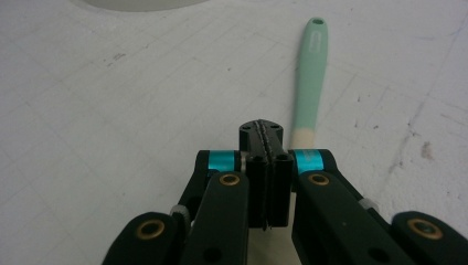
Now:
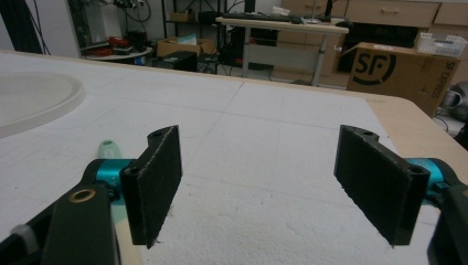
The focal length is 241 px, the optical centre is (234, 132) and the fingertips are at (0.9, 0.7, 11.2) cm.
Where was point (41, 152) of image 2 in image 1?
[239, 29]
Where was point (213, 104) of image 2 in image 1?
out of view
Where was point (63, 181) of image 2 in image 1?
[274, 72]
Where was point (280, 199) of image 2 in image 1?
out of view
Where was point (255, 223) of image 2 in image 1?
out of view
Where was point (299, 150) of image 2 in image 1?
out of view
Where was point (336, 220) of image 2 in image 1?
out of view
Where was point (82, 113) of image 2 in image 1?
out of view
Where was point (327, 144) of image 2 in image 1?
out of view
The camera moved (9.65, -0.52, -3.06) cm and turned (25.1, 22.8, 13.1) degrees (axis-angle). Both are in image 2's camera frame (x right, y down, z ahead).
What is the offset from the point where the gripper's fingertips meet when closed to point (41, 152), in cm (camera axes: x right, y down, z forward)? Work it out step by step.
Match in image 1: (239, 29)
Lens distortion: small
Without the rotation = (239, 29) rotated by (-25.1, -22.8, -13.1) degrees = (129, 150)
Disparity in x = 129 − 41 = 88 px
Pixels from centre = 129 − 234 = -105 px
Depth = (focal length × move right − pixels from centre × move ahead) / disparity = (241 × 9.65 − (-105) × (-3.06)) / 88 = (2325.65 − 321.3) / 88 = 2004.35 / 88 = 22.8 cm
Right of the camera ≈ -18.5 cm
Down from the camera ≈ 2.0 cm
From the fingertips = (right, down, depth) − fingertips = (-18.5, 2.0, 22.8) − (0.9, 0.7, 11.2) = (-19.4, 1.3, 11.6) cm
Between the fingers? no
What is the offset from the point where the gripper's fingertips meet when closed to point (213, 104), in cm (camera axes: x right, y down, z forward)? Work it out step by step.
Match in image 1: out of view, so can't triangulate
Depth ≈ 33.7 cm
Right of the camera = (x − centre x) × depth / focal length = (213 − 234) × 33.7 / 241 = -2.9 cm
Down from the camera = (y − centre y) × depth / focal length = (104 − 132) × 33.7 / 241 = -3.9 cm
From the fingertips = (right, down, depth) − fingertips = (-2.9, -3.9, 33.7) − (0.9, 0.7, 11.2) = (-3.8, -4.6, 22.5) cm
Between the fingers? no
